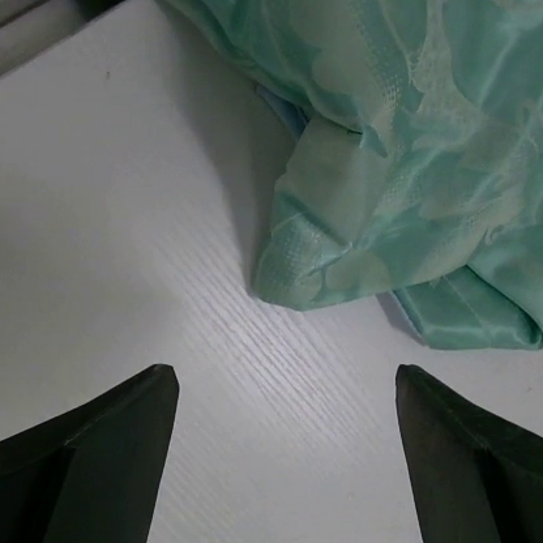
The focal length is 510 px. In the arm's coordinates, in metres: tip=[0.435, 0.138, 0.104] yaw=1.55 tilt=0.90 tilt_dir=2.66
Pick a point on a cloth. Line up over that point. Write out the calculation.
Cloth: pixel (479, 139)
Where the gripper would land: (193, 338)
Gap right in the image ≈ 0.127 m
Gap up in the image ≈ 0.091 m
Image right, in the arm's axes = (cos(yaw), sin(yaw)) = (cos(1.55), sin(1.55)) = (0.021, 1.000)
Image up, in the arm's axes = (-sin(yaw), cos(yaw)) = (-1.000, 0.021)
Move = gap right × image right + gap up × image up = 0.127 × (0.021, 1.000) + 0.091 × (-1.000, 0.021) = (-0.088, 0.129) m
Goal = tip + move = (0.435, 0.138) + (-0.088, 0.129) = (0.347, 0.267) m
Distance to move = √((-0.088)² + 0.129²) = 0.156 m
Lined up already (within 0.02 m)? 0.156 ≥ 0.02, so no
